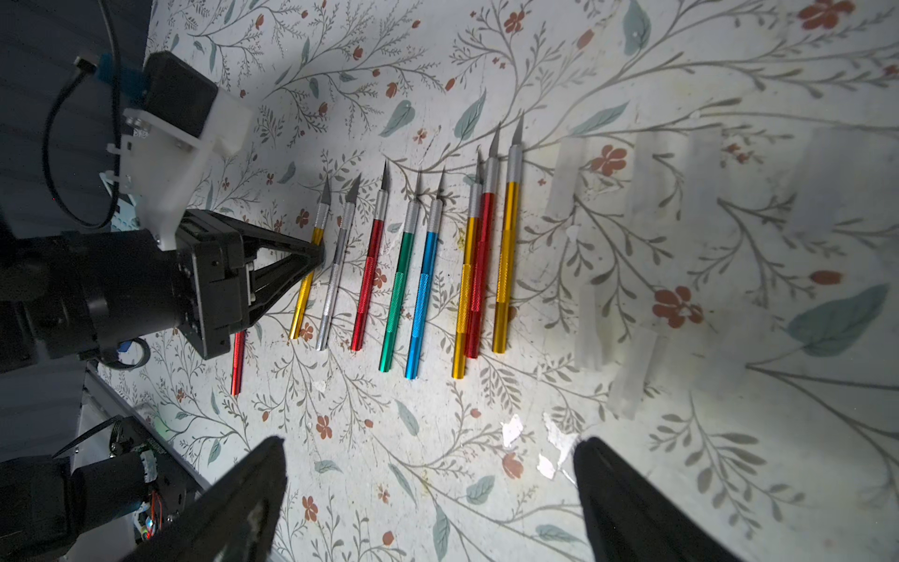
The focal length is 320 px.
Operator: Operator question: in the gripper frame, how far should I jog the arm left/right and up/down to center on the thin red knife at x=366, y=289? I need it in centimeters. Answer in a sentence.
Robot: In gripper coordinates, pointing the fingers straight at the thin red knife at x=366, y=289 calls for a shift of 5.3 centimeters to the left and 2.5 centimeters down.
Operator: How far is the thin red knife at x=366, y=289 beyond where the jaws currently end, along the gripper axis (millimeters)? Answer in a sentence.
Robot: For the fingertips to be even with the thin red knife at x=366, y=289, the arm must advance 143 millimeters.
